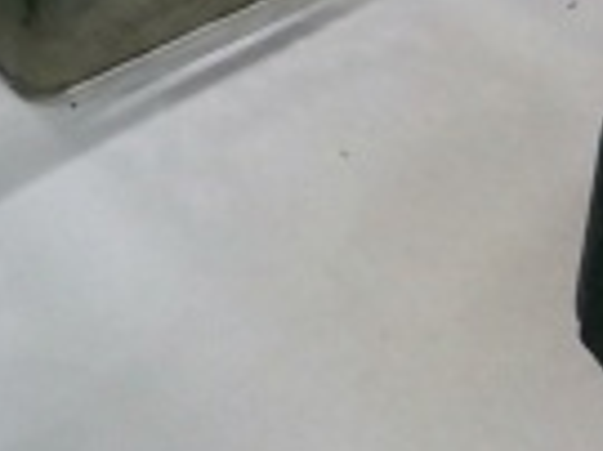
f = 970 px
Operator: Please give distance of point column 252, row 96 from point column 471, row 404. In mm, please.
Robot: 121
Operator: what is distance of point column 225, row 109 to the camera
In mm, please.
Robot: 319
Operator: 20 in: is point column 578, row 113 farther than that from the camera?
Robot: No.
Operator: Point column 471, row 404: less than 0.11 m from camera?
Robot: No.
